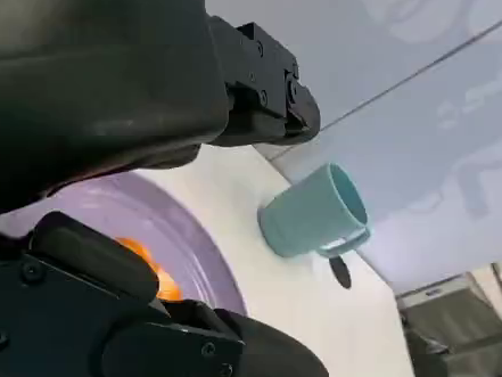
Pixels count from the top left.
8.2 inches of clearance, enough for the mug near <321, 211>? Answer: yes
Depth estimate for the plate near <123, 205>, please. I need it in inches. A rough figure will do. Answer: approximately 13 inches
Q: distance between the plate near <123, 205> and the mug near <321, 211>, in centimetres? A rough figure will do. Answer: approximately 21 centimetres
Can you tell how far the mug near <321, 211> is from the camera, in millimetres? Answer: approximately 452 millimetres
